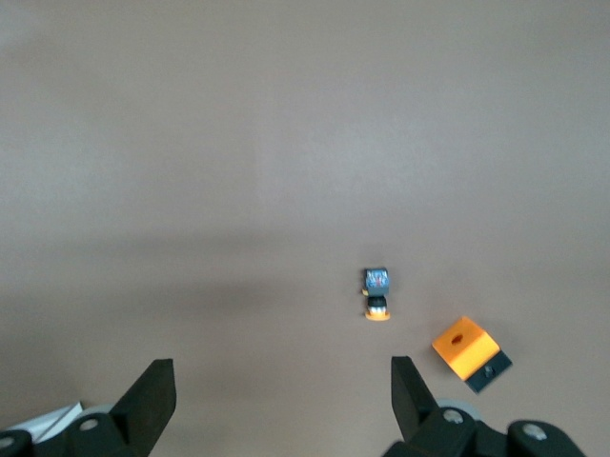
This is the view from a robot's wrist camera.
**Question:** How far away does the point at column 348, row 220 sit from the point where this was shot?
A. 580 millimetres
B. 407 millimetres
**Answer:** A

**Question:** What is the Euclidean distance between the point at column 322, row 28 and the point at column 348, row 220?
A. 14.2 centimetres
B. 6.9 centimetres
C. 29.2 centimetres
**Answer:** C

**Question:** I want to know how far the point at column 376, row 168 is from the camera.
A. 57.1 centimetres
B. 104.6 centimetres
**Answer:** A

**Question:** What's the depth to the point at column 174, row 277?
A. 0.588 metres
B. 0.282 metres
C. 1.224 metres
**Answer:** A

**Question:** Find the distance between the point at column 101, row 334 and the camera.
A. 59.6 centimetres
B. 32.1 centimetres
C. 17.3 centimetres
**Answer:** A

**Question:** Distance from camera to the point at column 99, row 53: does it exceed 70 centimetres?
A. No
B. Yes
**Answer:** A

